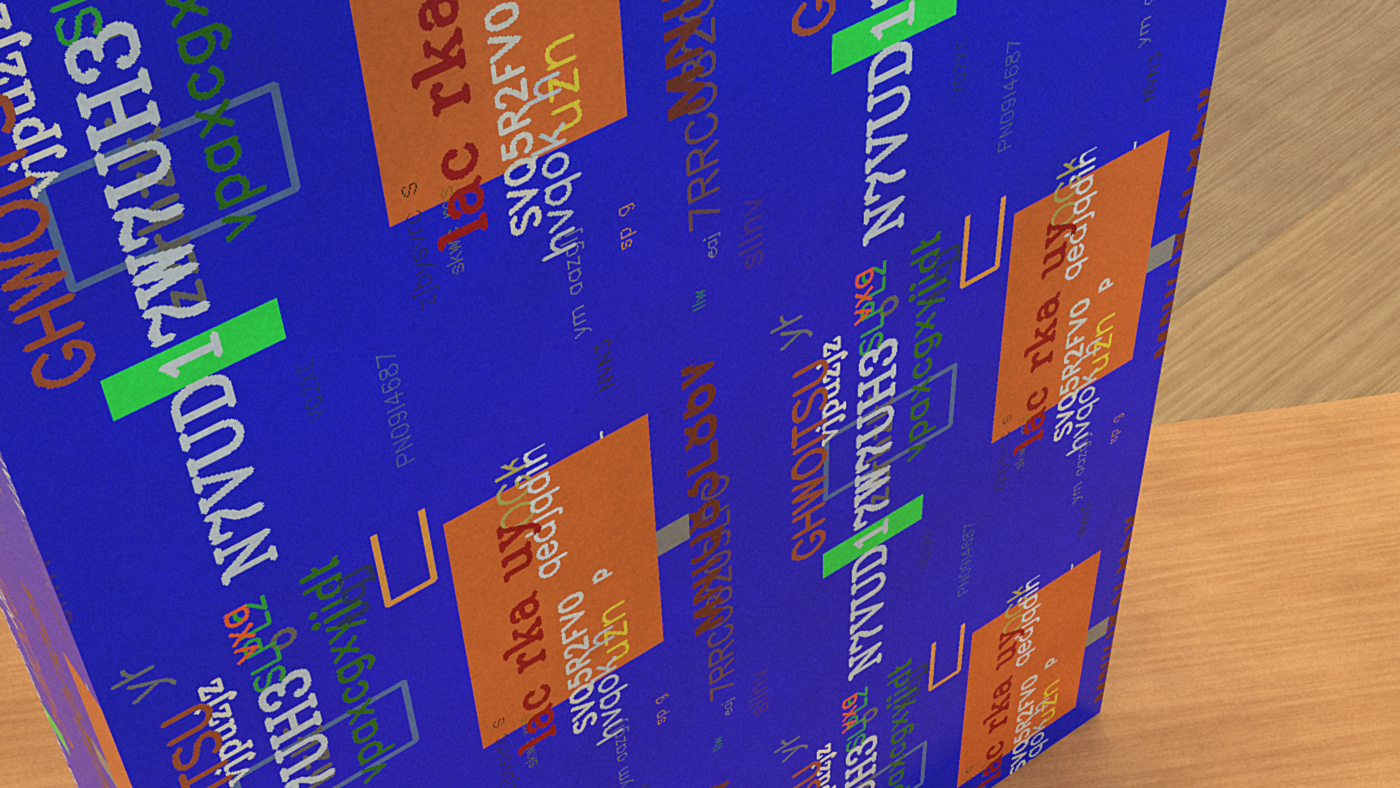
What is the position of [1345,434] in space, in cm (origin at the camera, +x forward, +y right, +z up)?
(49.4, 15.5, -1.0)

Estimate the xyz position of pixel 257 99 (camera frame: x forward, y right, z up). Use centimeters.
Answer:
(21.1, -4.5, 3.0)

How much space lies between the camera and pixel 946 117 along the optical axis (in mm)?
284

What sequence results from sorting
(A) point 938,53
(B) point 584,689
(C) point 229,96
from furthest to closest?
1. (B) point 584,689
2. (A) point 938,53
3. (C) point 229,96

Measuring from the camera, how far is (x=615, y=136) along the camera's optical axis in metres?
0.25

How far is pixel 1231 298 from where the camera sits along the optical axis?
3.402 feet

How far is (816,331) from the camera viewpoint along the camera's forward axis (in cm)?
29.4

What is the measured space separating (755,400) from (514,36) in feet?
0.28

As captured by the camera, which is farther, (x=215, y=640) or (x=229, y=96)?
(x=215, y=640)

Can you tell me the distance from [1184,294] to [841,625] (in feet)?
5.58

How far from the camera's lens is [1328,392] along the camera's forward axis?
98.8 cm

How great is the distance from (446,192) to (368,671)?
0.245 ft

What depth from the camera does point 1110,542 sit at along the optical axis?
1.290ft

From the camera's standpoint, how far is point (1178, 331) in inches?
40.20

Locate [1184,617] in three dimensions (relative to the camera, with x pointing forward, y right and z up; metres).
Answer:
(0.456, 0.107, -0.050)

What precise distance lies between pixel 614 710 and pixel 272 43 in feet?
0.47

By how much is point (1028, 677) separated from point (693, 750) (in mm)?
92

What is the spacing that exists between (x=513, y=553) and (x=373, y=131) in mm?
77

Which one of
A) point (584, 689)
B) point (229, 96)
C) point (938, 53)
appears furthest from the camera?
point (584, 689)

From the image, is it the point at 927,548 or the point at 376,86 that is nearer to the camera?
the point at 376,86

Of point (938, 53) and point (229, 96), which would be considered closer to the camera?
point (229, 96)

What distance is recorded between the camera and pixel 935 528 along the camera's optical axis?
348mm

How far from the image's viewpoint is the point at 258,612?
255 millimetres
